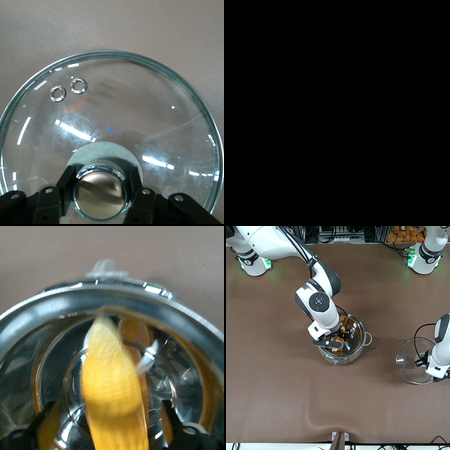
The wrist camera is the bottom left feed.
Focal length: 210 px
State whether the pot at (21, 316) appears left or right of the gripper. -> I'm going with left.
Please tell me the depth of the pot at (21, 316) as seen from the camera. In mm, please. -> Approximately 146 mm.
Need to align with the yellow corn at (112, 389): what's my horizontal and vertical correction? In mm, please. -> Translate 1 mm to the right and 11 mm up.
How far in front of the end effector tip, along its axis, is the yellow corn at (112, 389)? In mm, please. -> 7 mm in the pointing direction.
